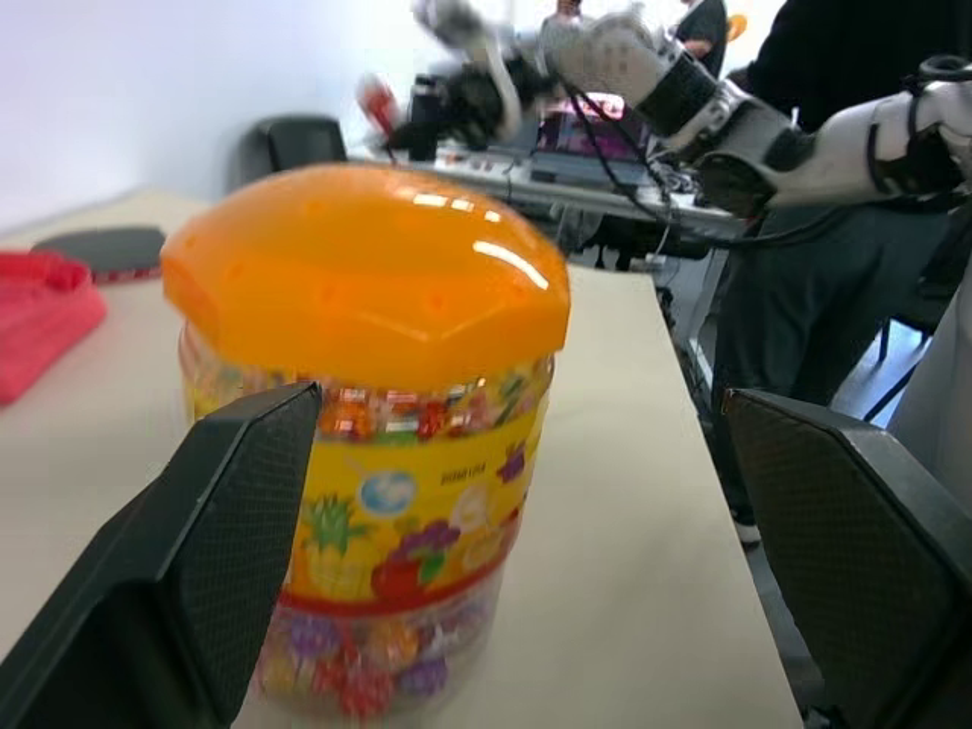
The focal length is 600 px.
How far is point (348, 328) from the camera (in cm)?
13.3
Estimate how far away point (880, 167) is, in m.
0.366
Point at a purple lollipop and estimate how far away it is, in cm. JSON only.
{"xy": [427, 676], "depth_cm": 22.3}
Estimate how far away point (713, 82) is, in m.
0.409
